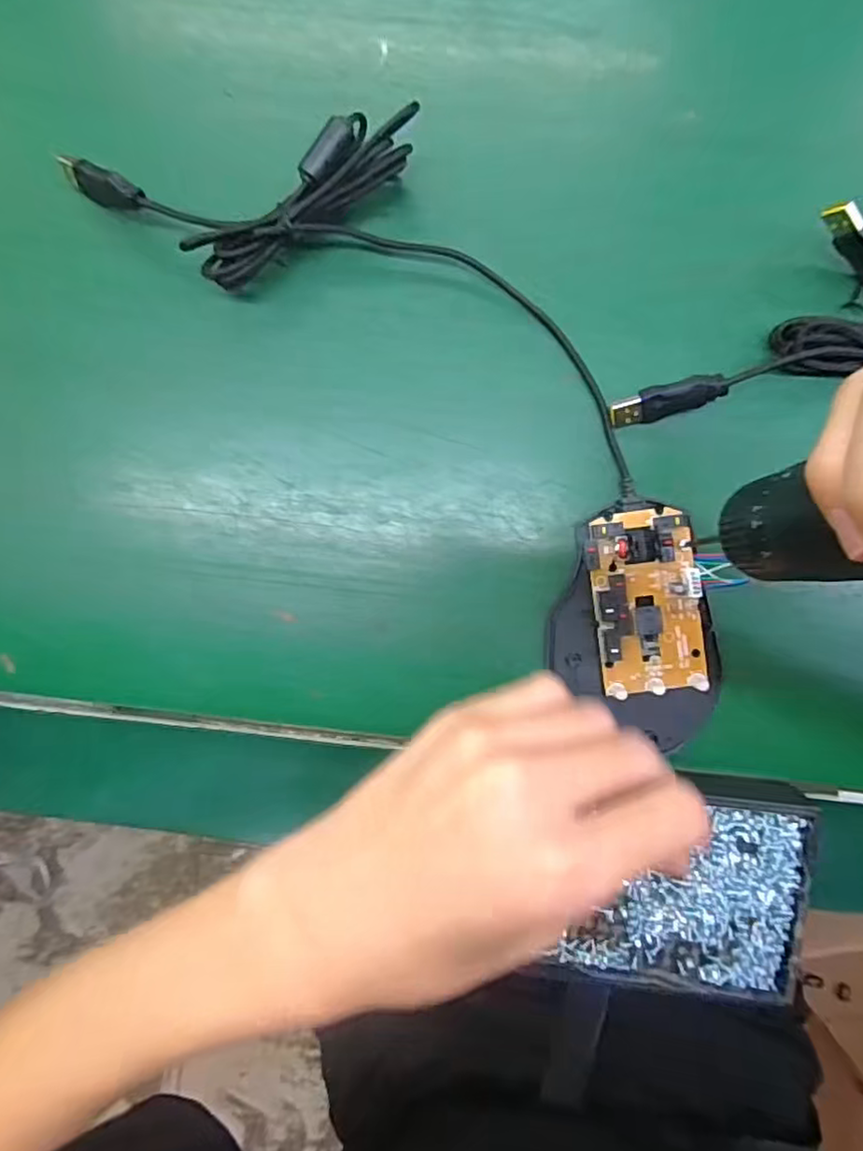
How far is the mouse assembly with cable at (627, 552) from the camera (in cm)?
27.3
